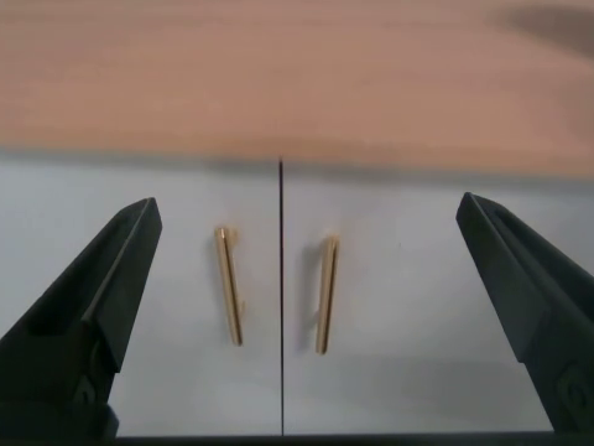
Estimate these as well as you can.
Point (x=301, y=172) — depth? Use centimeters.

28.0 centimeters

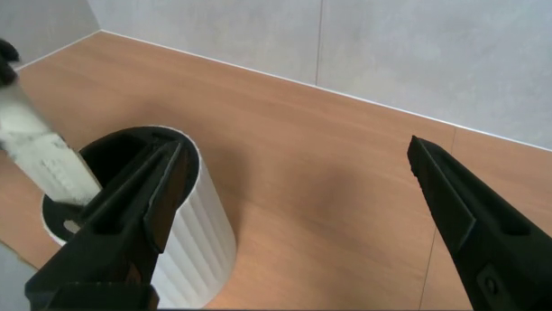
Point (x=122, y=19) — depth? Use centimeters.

93.9 centimeters

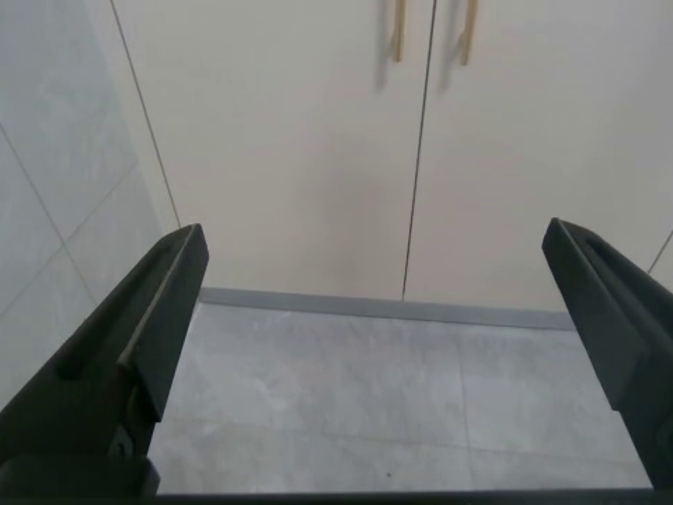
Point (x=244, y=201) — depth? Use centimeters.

78.6 centimeters

